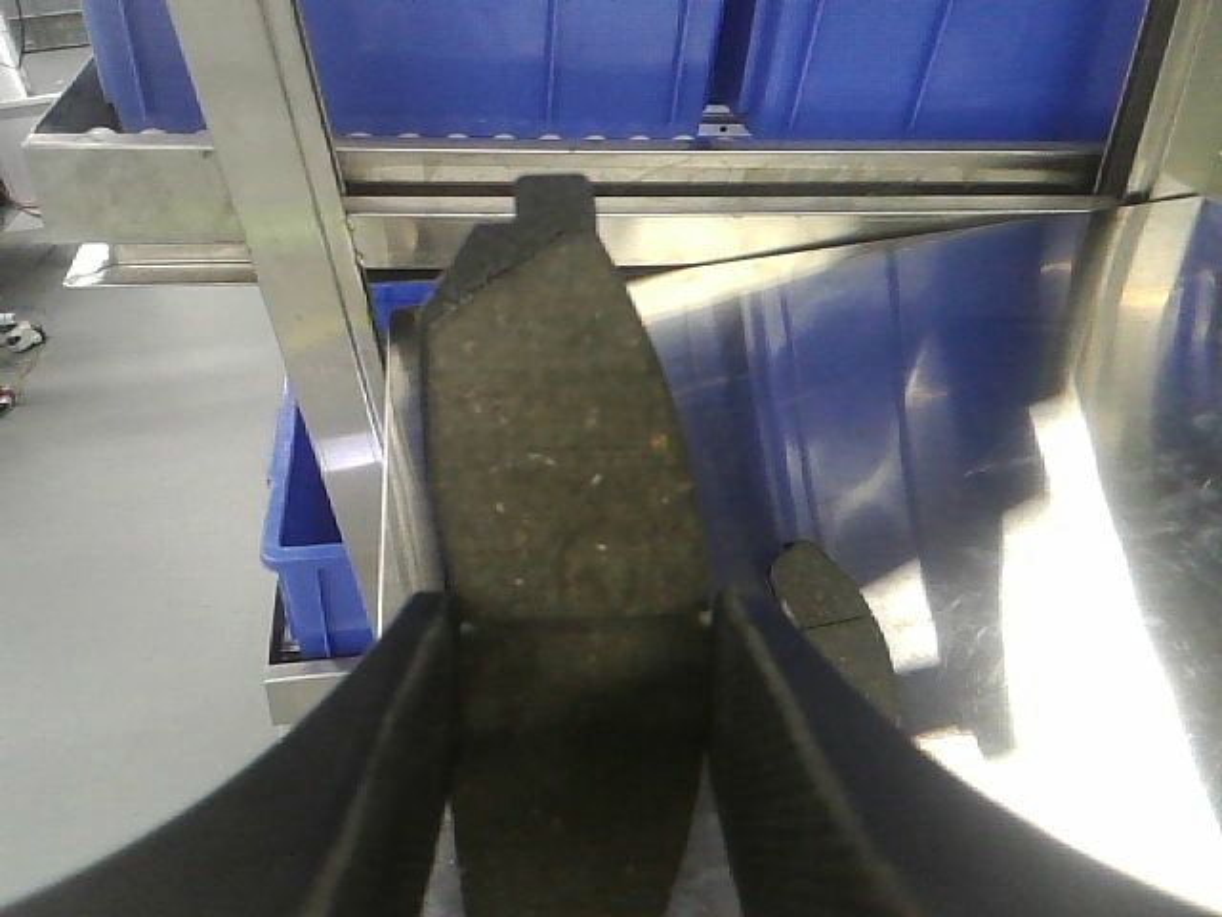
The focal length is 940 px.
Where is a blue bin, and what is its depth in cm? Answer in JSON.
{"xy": [837, 67], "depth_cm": 70.8}
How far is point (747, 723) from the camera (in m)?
0.105
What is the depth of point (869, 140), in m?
0.747
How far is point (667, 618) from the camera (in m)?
0.109
